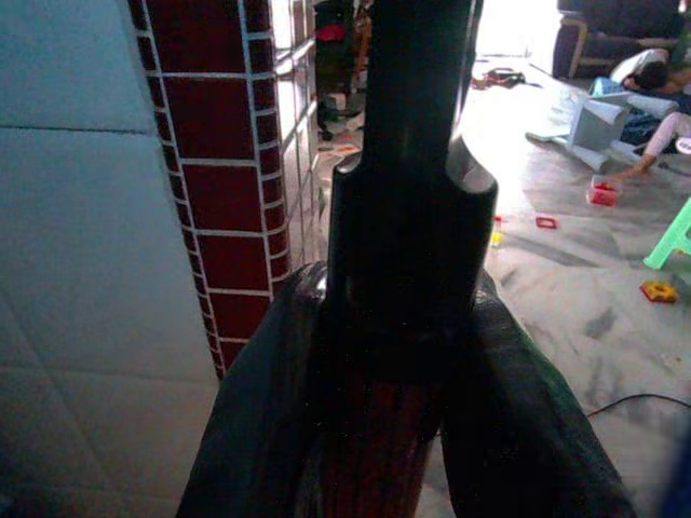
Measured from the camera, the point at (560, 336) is 1.15m away.
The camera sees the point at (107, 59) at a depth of 0.24m.
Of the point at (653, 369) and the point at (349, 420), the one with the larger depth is the point at (653, 369).
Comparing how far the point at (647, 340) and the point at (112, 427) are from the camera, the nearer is the point at (112, 427).
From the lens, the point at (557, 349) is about 1.12m away.
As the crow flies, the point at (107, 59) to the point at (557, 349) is 1.15m.
